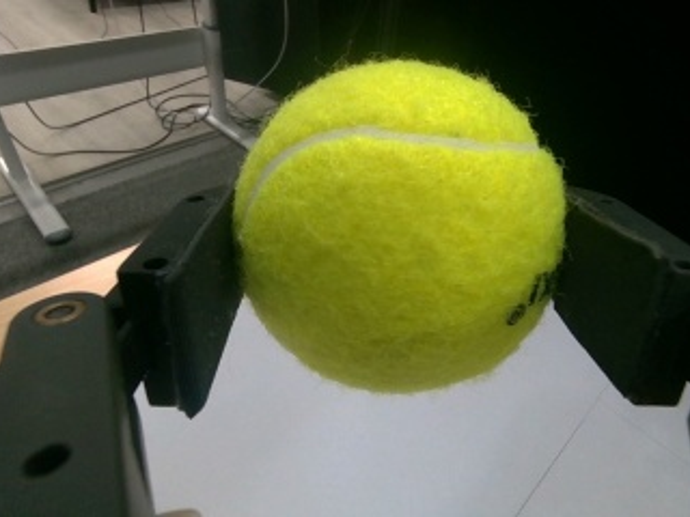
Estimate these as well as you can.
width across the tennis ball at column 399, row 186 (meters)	0.067
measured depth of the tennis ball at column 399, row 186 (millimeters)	80
